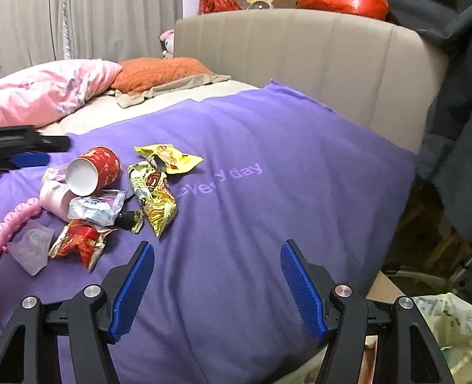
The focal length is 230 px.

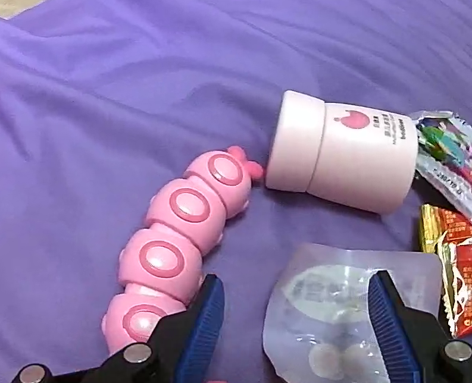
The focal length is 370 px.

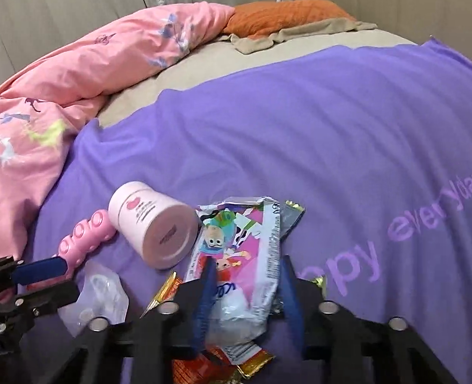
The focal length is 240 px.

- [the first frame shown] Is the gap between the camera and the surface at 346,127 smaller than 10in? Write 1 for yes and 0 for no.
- 0
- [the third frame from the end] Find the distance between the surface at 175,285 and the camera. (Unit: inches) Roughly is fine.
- Roughly 8in.
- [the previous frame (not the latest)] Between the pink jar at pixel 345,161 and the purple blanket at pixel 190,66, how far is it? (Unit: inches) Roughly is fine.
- I'd say 5in.
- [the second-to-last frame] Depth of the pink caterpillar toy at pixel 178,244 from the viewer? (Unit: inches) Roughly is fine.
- 5in from the camera.
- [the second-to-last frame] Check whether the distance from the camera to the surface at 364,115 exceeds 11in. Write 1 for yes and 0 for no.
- 0
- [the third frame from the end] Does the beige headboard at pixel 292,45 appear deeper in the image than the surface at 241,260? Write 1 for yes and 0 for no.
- 1
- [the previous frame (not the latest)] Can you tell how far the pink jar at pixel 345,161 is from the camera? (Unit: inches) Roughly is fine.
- 6in or so.
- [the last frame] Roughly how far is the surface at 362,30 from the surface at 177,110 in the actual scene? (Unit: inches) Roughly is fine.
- Roughly 24in.
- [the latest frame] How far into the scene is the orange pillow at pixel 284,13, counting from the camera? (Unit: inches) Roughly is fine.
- It's about 20in away.
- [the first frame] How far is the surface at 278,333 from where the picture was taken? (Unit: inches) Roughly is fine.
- Approximately 7in.
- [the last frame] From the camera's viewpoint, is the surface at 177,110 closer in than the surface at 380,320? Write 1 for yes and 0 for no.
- 0
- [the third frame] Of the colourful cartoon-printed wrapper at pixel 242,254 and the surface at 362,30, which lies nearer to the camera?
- That's the colourful cartoon-printed wrapper at pixel 242,254.
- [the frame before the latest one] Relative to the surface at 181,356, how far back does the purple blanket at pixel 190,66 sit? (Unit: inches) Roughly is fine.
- Around 6in, I think.
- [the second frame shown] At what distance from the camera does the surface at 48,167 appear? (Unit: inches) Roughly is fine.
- The camera is 7in from the surface at 48,167.
